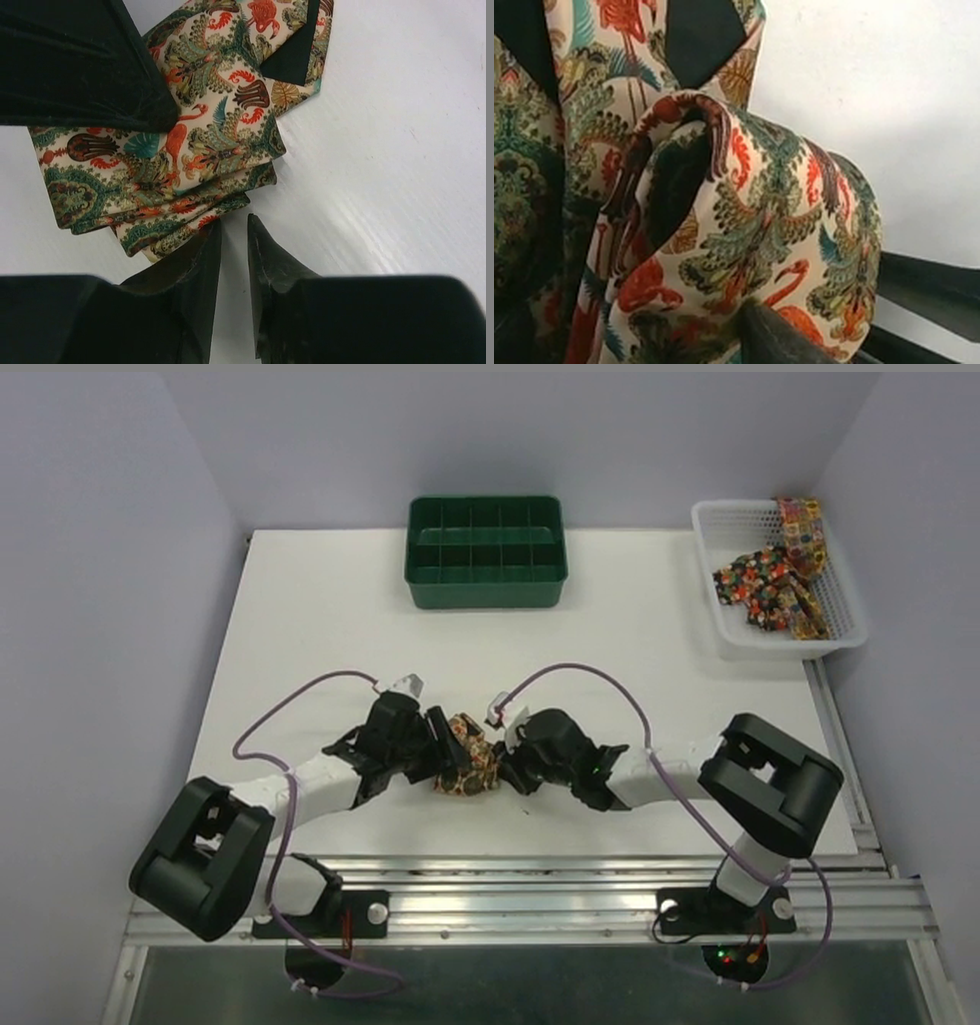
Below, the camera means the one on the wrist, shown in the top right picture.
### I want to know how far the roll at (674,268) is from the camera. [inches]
Estimated at 5 inches.

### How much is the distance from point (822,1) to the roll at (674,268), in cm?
Around 9 centimeters.

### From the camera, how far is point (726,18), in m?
Its depth is about 0.15 meters.

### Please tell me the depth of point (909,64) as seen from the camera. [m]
About 0.21 meters from the camera.

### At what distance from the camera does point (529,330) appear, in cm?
14 centimeters from the camera.

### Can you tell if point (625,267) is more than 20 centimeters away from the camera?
No.

